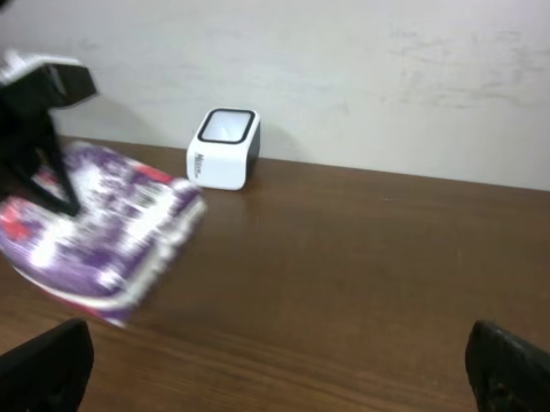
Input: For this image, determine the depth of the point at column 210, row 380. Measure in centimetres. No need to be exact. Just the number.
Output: 27
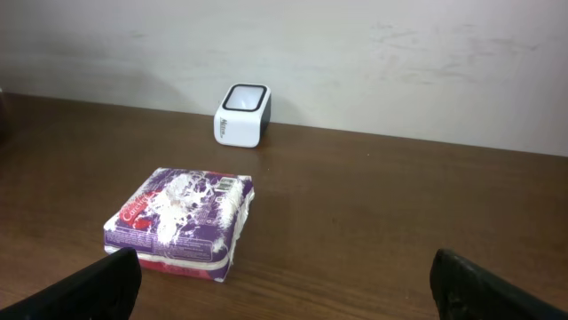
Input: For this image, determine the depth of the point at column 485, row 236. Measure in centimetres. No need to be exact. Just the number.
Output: 35
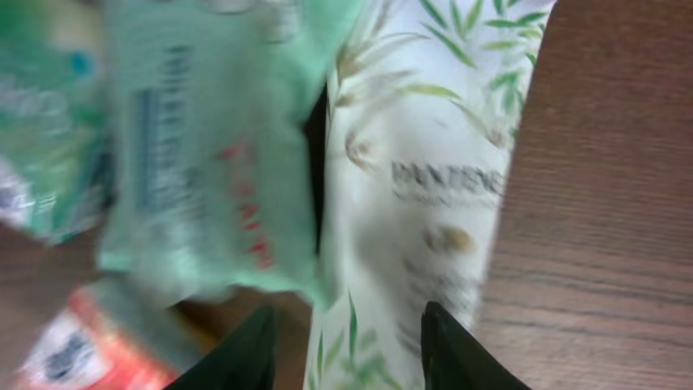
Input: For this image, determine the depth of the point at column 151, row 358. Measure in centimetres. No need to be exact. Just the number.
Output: 12
